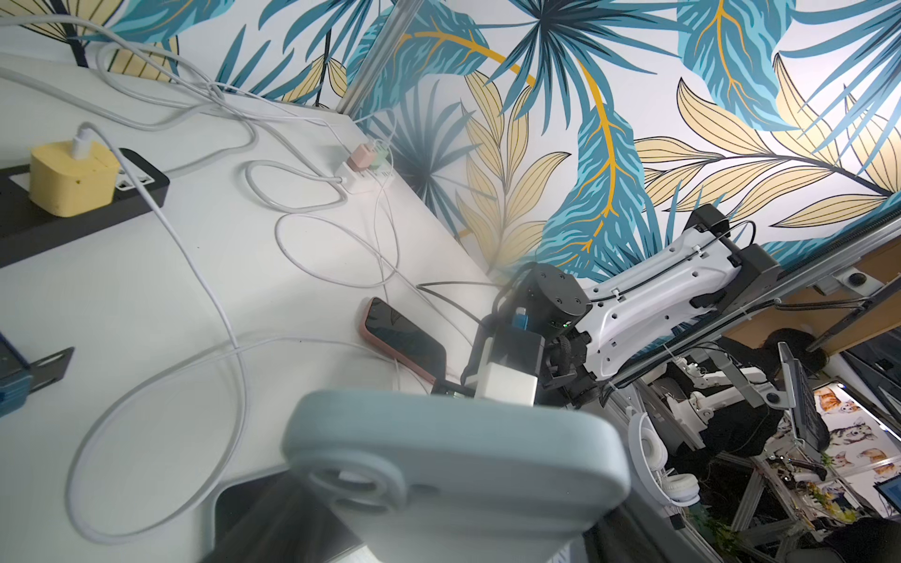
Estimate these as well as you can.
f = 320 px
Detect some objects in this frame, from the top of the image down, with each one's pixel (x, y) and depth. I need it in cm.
- pink charger: [365, 154], 59.3 cm
- white power strip: [354, 182], 60.8 cm
- smartphone with pink case: [381, 325], 44.6 cm

